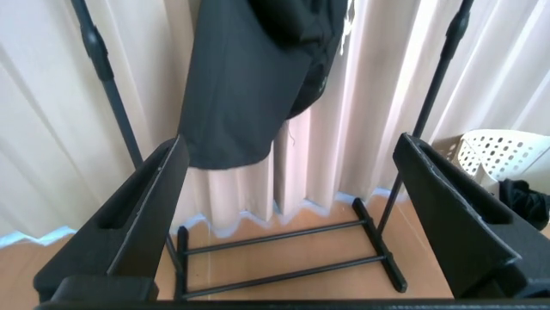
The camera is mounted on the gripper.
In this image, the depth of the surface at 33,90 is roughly seventy-six centimetres.
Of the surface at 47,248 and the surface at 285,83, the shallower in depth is the surface at 285,83.
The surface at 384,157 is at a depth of one hundred ten centimetres.
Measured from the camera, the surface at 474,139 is one hundred five centimetres away.
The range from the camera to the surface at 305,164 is one hundred six centimetres.
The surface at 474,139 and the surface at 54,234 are one hundred seventy-two centimetres apart.
